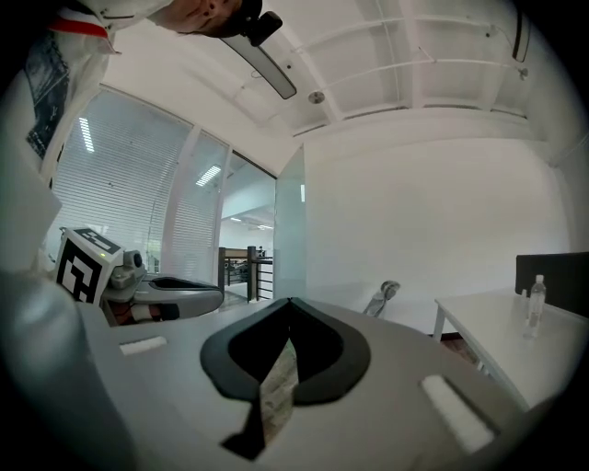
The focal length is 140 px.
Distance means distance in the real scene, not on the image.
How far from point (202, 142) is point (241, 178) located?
1.867 feet

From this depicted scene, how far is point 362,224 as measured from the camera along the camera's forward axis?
1.57m

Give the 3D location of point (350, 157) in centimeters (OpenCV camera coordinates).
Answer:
(81.9, -105.9, 178.6)

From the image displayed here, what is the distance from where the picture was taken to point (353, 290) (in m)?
1.50

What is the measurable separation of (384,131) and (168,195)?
2673 mm

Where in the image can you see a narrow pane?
(288, 240)

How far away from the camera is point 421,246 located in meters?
1.16

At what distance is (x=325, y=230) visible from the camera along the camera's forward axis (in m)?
1.81

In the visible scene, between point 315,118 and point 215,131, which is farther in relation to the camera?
point 315,118

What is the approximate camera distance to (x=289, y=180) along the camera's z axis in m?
1.58

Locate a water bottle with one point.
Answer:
(535, 300)

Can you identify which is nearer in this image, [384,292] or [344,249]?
[384,292]

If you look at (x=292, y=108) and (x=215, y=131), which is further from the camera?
(x=292, y=108)

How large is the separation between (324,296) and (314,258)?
51.2 cm

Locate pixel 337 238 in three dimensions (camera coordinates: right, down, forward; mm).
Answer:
(557, 95, 1712)

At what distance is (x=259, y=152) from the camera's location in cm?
171.0

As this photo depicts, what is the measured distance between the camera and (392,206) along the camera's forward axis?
4.568 feet

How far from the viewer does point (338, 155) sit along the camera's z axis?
6.220ft

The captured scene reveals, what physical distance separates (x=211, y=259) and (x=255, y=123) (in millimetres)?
1879
